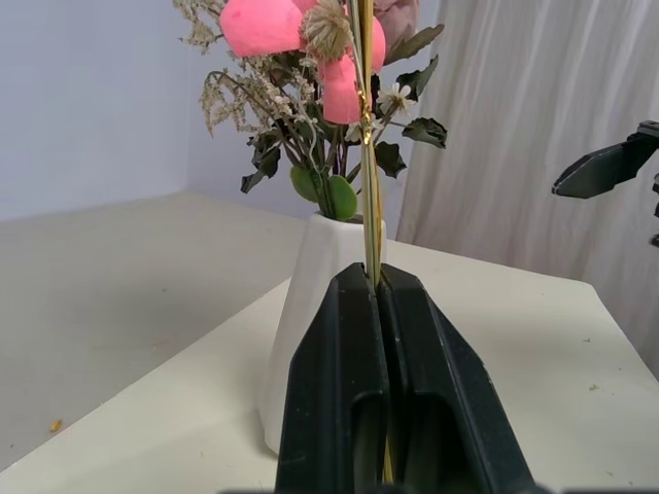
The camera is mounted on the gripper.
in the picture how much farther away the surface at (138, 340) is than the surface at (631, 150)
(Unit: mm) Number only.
93
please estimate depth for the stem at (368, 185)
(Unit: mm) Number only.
83
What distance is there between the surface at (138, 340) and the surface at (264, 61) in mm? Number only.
262
